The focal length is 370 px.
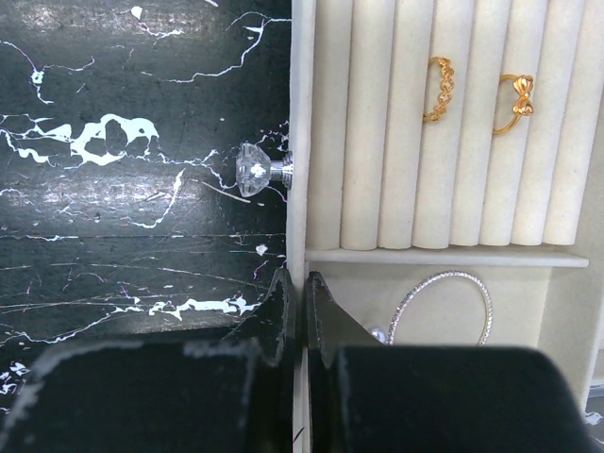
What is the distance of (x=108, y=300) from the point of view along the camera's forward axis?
0.207m

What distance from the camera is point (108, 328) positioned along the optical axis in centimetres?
21.0

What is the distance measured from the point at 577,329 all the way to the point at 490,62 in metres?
0.121

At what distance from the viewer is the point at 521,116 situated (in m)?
0.146

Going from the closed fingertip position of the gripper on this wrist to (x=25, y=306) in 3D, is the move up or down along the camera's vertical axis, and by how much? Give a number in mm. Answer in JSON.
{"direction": "down", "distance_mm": 22}

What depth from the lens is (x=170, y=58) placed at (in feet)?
0.612

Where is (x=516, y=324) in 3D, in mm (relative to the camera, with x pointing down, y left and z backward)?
(43, -97, -168)

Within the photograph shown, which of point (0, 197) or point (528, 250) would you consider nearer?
point (528, 250)

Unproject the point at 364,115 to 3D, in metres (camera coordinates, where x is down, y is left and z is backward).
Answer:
(-0.044, -0.022, -0.140)

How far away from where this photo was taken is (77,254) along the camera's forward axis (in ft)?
0.653

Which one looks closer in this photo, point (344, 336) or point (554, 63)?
point (344, 336)

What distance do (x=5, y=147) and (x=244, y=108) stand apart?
0.121 metres

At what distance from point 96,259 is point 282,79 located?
0.141m

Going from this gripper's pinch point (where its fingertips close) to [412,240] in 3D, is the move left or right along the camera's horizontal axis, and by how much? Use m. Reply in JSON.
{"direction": "right", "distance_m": 0.046}

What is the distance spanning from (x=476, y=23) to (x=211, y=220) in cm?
15.5

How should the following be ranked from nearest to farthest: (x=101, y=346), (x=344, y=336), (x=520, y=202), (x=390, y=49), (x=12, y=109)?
(x=101, y=346) → (x=344, y=336) → (x=390, y=49) → (x=520, y=202) → (x=12, y=109)

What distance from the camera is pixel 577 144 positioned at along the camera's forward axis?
5.89 inches

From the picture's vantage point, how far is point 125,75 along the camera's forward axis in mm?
185

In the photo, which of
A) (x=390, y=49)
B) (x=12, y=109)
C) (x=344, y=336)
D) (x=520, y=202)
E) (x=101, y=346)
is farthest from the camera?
(x=12, y=109)

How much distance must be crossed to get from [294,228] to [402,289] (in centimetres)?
6.2

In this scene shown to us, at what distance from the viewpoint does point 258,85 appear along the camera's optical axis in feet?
0.646

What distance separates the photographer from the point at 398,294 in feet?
0.506

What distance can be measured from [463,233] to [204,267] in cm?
13.9

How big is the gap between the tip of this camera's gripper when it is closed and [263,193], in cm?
7.6

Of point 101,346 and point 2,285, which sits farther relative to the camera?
point 2,285

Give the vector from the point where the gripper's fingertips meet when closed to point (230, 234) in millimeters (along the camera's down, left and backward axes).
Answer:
(-17, 41, -62)

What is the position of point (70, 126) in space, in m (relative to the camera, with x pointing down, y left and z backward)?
(-0.053, 0.119, -0.185)
